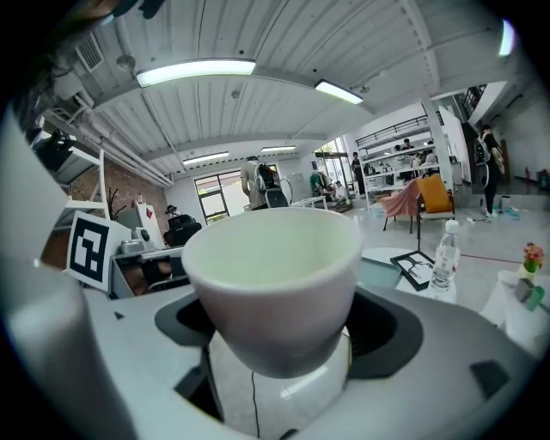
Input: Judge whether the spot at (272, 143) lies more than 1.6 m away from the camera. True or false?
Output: True
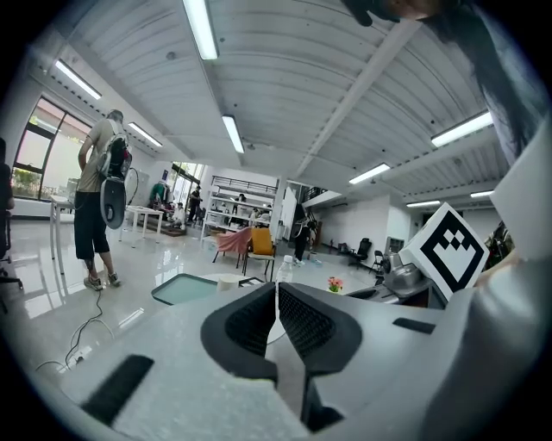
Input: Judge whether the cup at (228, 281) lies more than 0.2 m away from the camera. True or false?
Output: True
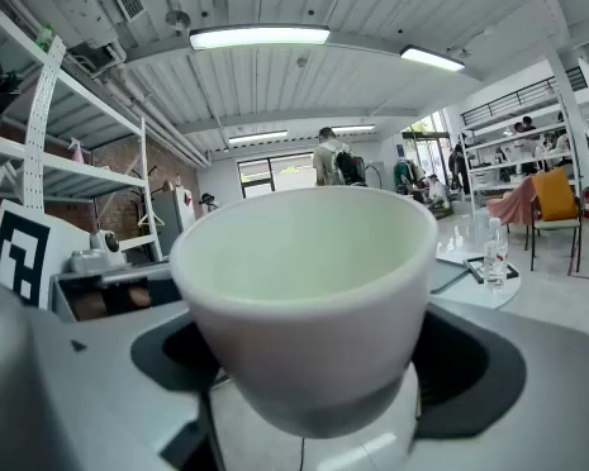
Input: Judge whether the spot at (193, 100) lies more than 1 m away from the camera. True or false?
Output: True
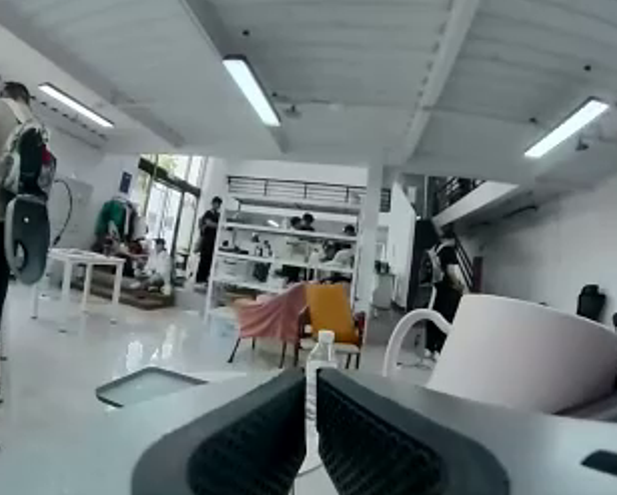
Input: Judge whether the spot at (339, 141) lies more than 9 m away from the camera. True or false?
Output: False
